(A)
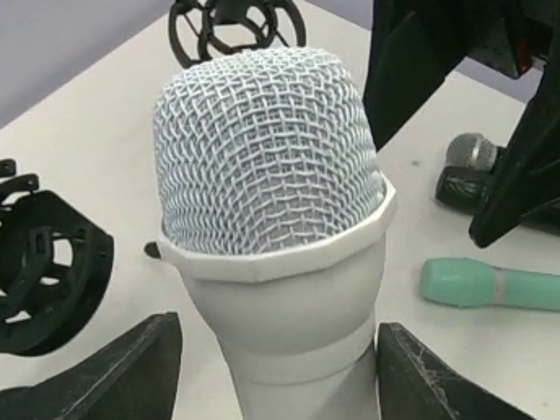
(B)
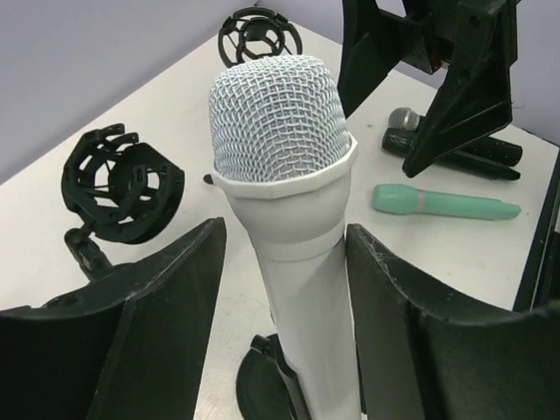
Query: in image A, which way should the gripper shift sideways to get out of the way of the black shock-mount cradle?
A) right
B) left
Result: A
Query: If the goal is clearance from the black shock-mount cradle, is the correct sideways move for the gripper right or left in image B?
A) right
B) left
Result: A
